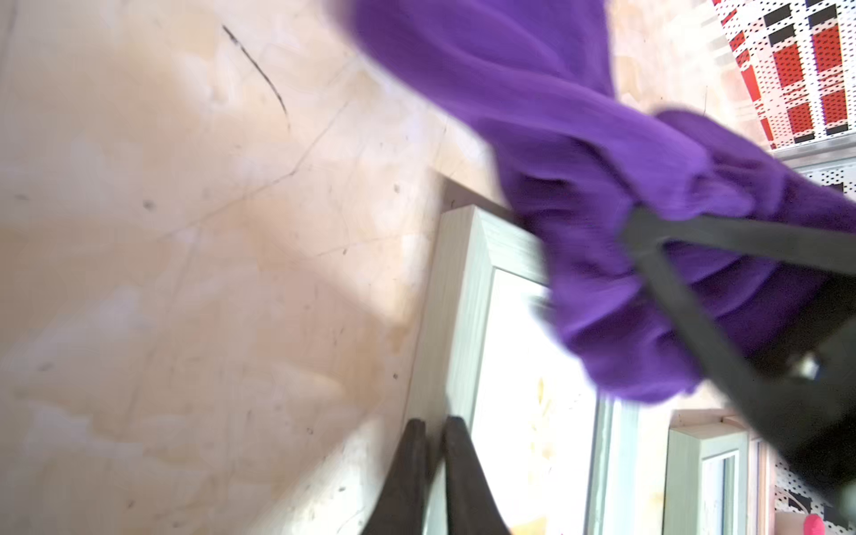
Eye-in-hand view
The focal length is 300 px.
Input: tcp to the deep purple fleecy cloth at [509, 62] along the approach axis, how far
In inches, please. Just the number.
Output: 2.1
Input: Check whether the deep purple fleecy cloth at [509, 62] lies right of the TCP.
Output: Yes
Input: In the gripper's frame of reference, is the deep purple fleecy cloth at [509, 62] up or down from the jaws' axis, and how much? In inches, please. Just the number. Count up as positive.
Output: 3.9
